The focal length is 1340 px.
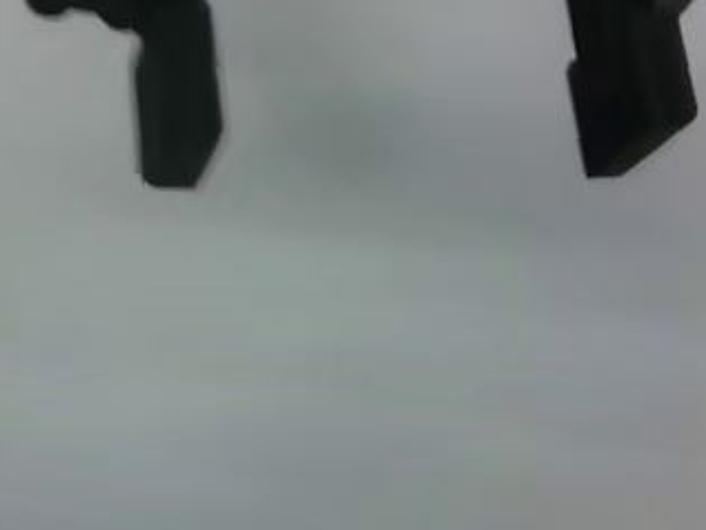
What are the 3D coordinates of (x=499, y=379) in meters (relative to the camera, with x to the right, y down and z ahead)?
(0.030, 0.024, 0.279)

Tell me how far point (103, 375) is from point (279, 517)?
1.90 inches

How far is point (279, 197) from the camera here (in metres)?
0.302

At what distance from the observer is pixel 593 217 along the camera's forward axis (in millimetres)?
302

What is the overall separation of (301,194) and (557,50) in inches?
2.91

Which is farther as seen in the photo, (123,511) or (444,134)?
(444,134)

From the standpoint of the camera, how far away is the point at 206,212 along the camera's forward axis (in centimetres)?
29.9

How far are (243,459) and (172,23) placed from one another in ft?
0.366

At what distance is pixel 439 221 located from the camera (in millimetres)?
300

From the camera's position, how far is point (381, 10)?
0.333m

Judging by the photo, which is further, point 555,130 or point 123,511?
point 555,130

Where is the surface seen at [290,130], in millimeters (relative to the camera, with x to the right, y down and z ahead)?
(-14, -31, 312)

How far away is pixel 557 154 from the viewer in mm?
311

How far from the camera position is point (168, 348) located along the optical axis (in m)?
0.280

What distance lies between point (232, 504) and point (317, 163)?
3.35 inches

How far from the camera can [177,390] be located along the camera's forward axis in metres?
0.275

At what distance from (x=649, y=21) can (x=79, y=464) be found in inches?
5.47

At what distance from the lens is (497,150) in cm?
31.1

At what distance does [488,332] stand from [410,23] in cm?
8.7

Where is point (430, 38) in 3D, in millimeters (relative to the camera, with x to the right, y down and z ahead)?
(19, -54, 329)
